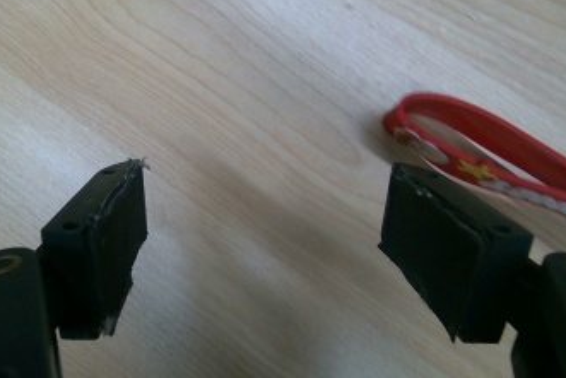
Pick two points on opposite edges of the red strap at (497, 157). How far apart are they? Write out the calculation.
Actual span ≈ 1.9 cm
Opposite edges: (484, 185), (513, 127)
Apparent span = √((513 − 484)² + (185 − 127)²) = 65 px
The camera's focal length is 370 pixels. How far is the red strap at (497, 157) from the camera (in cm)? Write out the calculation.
Distance from the camera = focal length × actual span / apparent span = 370 × 1.9 / 65 = 10.8 cm
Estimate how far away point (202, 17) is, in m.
0.130
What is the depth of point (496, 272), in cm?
6.6
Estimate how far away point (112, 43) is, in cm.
13.2
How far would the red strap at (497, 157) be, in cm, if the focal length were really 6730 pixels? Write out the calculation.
Distance from the camera = focal length × actual span / apparent span = 6730 × 1.9 / 65 = 196.7 cm
